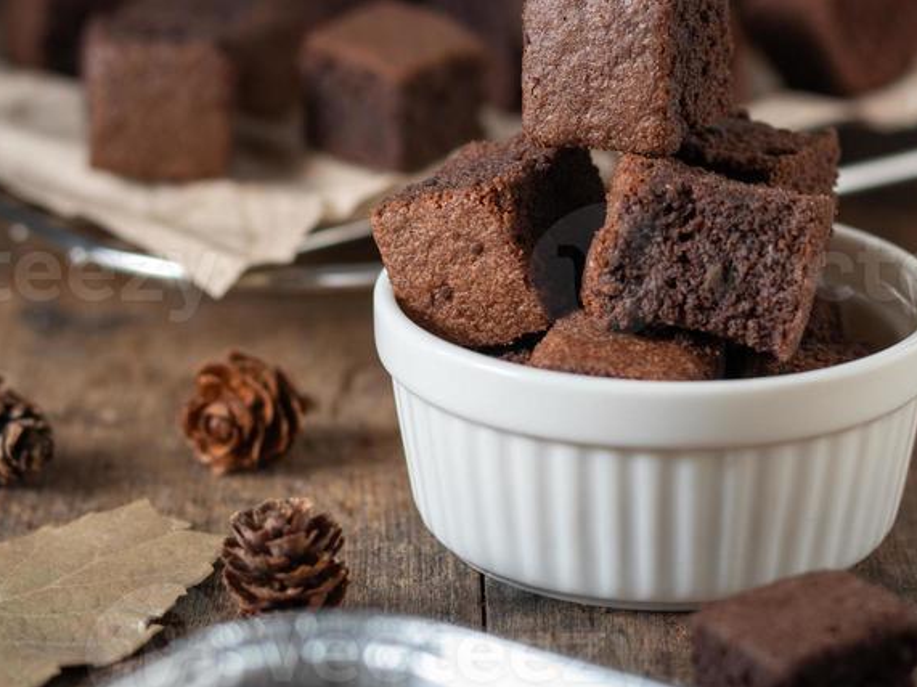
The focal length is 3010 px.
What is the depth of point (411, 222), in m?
0.473
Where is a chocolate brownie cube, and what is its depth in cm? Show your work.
Location: (709, 256)
Endpoints: (596, 239), (818, 272)
Size in pixels = sqrt((818 - 596)^2 + (272 - 239)^2) = 224 px
Real size: about 3.4 cm
Distance from the camera = focal length * real size / size in pixels = 3010 * 3.4 / 224 = 45.7 cm
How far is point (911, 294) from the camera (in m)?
0.484
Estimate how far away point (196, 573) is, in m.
0.485
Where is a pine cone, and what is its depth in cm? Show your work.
Location: (285, 557)
Endpoints: (224, 551), (346, 565)
Size in pixels = sqrt((346 - 224)^2 + (565 - 551)^2) = 123 px
Real size: about 1.9 cm
Distance from the camera = focal length * real size / size in pixels = 3010 * 1.9 / 123 = 46.5 cm
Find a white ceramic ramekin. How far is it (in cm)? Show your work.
Location: (670, 455)
Endpoints: (415, 488), (916, 421)
Size in pixels = sqrt((916 - 415)^2 + (488 - 421)^2) = 505 px
Real size: about 7.8 cm
Distance from the camera = focal length * real size / size in pixels = 3010 * 7.8 / 505 = 46.5 cm
